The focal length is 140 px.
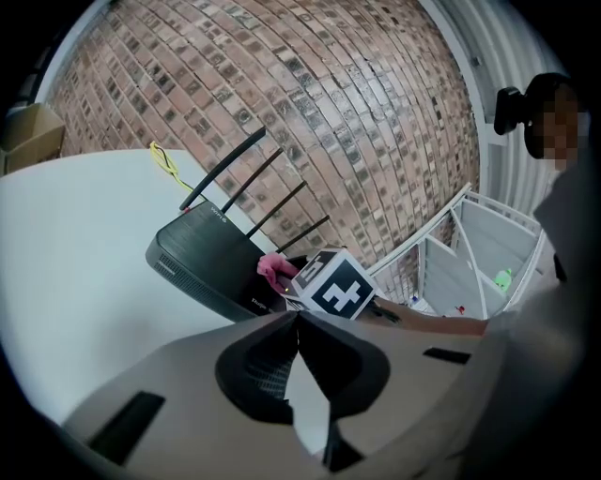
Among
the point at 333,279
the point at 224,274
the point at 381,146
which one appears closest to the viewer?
the point at 333,279

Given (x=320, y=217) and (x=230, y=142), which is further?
(x=320, y=217)

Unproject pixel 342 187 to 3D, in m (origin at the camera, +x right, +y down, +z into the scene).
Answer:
(0.169, -0.195, 0.528)

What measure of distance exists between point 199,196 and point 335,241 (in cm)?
54.9

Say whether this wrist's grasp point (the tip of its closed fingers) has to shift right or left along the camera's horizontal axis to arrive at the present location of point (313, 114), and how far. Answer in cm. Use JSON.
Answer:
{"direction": "right", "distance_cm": 3.9}

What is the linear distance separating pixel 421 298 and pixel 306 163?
1.689 metres

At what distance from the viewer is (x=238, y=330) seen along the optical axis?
0.067m

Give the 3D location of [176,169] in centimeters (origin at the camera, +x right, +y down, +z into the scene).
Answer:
(-29.8, -16.6, 26.0)

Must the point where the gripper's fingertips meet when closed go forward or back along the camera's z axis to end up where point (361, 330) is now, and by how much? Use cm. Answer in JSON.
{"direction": "back", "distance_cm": 4.3}

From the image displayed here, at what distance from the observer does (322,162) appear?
0.470 m

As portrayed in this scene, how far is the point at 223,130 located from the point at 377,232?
2.577 feet

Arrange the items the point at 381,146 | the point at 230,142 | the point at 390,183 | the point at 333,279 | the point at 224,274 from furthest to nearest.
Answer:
the point at 390,183, the point at 381,146, the point at 230,142, the point at 224,274, the point at 333,279

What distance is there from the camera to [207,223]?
0.712 ft

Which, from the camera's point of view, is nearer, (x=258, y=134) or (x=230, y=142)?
(x=258, y=134)

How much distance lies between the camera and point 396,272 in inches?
34.37

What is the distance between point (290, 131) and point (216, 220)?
1.236ft

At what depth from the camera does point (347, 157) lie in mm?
473

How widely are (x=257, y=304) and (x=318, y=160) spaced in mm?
478

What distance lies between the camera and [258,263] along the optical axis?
28.6cm

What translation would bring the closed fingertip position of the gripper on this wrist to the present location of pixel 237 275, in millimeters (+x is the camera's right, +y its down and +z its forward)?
(-107, 7, 103)

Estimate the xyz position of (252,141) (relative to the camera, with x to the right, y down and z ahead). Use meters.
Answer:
(-0.074, -0.152, 0.192)

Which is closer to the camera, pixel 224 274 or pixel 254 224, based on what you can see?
pixel 224 274

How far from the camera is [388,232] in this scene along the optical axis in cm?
68.1

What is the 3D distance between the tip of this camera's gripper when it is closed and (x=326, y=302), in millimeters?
25

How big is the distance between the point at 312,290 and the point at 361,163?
1.801ft

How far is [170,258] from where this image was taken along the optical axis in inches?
5.00

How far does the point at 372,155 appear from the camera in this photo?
0.481 meters
